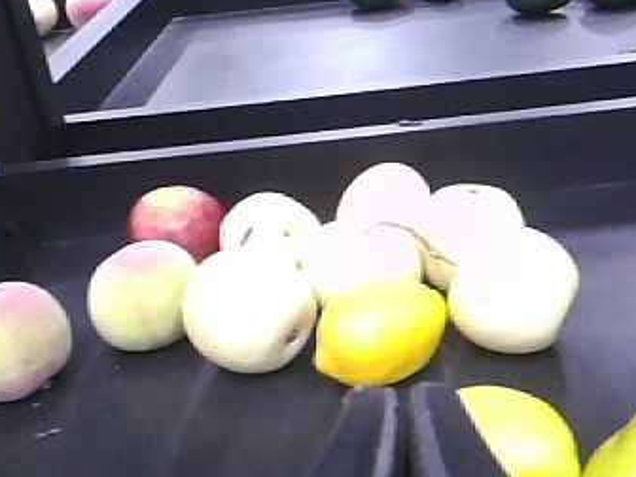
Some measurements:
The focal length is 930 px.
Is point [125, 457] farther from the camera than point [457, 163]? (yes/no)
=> no
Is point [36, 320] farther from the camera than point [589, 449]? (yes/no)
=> yes
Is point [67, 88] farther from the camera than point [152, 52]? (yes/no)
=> no
